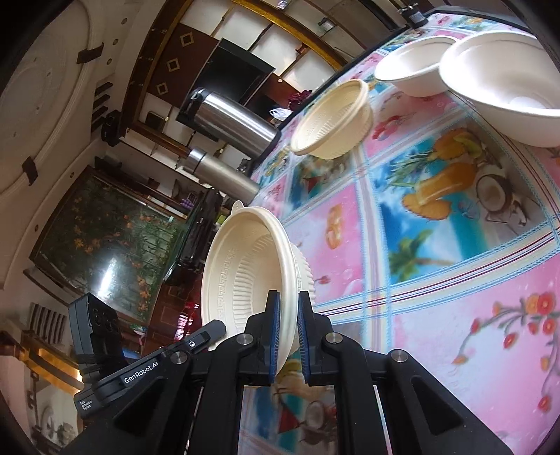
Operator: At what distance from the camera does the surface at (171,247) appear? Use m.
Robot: 3.0 m
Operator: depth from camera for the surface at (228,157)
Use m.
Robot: 2.8 m
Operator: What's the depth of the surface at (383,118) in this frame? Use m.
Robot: 0.2 m
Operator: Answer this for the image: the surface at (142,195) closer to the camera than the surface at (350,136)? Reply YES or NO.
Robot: NO
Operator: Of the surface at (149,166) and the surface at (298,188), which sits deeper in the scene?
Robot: the surface at (149,166)
